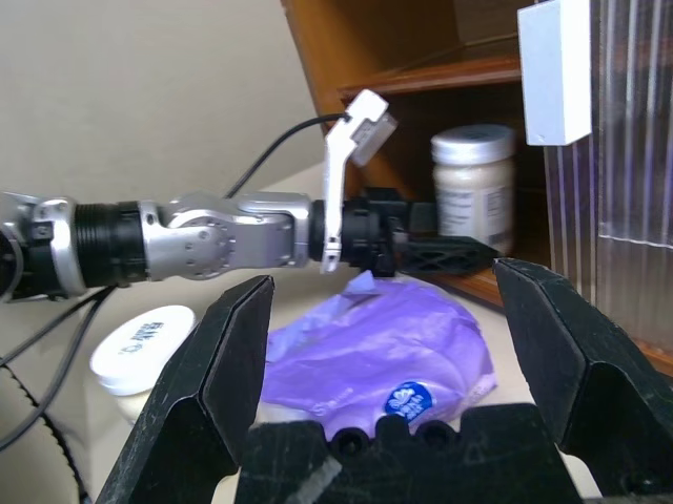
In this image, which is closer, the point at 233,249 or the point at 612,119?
the point at 612,119

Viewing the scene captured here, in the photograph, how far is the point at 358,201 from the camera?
290 millimetres

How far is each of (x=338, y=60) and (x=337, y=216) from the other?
151 millimetres

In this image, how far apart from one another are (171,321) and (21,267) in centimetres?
9.2

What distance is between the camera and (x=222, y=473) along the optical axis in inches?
2.94

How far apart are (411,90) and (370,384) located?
16.9 centimetres

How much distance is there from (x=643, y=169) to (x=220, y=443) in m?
0.20

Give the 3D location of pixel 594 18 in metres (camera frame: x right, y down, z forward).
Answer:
(0.102, -0.091, 0.161)

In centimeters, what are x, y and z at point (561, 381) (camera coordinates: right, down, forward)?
(4.1, 2.4, 7.4)

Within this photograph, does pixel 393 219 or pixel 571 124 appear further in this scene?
pixel 393 219

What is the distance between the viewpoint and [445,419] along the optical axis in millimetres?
198

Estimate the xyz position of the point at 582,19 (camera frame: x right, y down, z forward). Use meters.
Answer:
(0.096, -0.089, 0.159)

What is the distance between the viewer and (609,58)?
6.56 inches

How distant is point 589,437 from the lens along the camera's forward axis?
2.82 inches

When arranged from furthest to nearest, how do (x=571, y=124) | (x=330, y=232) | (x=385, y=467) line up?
1. (x=330, y=232)
2. (x=571, y=124)
3. (x=385, y=467)

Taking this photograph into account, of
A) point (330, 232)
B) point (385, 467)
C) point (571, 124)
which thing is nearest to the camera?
point (385, 467)

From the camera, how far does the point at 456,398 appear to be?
0.20 m

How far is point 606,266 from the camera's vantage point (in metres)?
0.20

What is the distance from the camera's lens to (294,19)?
1.041 ft

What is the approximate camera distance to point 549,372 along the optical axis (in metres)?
0.08

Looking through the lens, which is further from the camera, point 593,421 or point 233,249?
point 233,249

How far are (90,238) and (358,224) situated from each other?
0.17 metres
